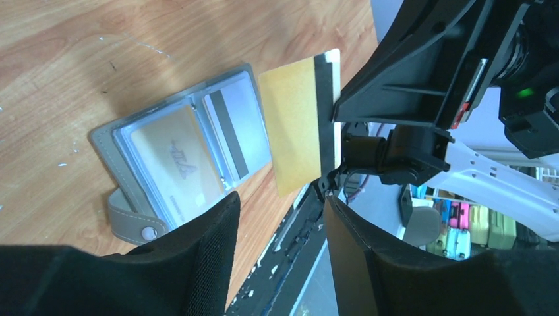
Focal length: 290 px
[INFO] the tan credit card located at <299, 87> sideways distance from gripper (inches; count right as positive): +0.3
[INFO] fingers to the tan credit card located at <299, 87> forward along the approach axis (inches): 2.0
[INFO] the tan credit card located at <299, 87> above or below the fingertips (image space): above
